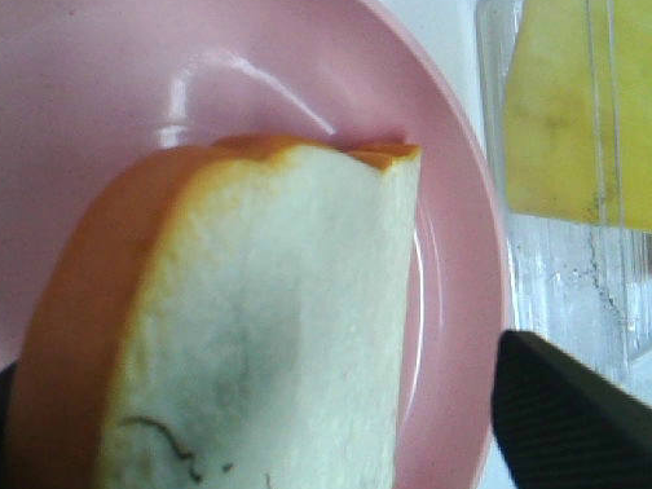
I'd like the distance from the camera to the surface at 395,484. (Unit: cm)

~21.5 cm

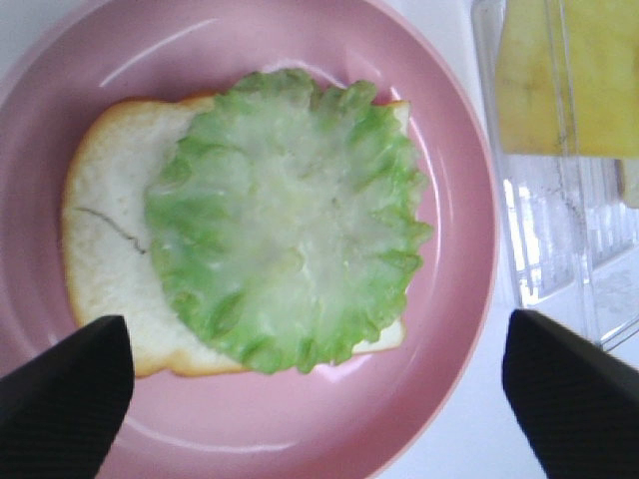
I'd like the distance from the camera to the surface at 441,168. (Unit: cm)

~23.0 cm

